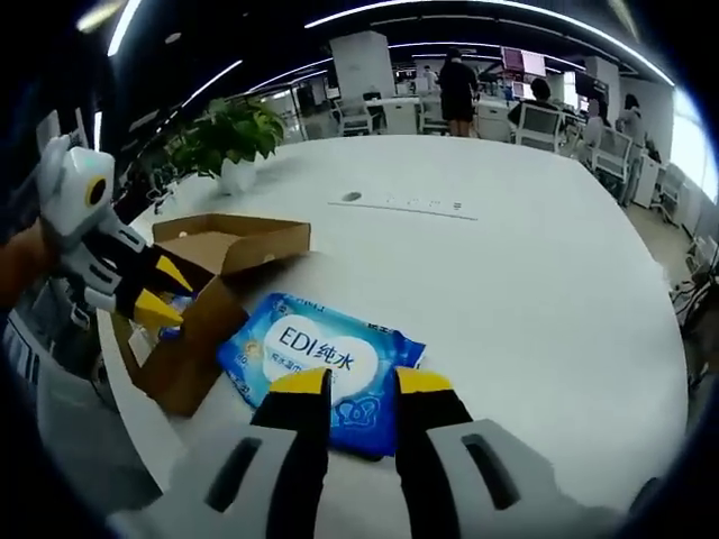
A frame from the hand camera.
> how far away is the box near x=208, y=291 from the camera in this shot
20.2 centimetres
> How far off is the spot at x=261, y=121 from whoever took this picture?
57.8 centimetres
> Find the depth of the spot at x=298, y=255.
36.1 centimetres
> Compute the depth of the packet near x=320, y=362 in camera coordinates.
18.6 centimetres
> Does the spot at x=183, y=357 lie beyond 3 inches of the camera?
yes
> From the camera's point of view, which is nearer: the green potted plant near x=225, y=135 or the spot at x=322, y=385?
the spot at x=322, y=385
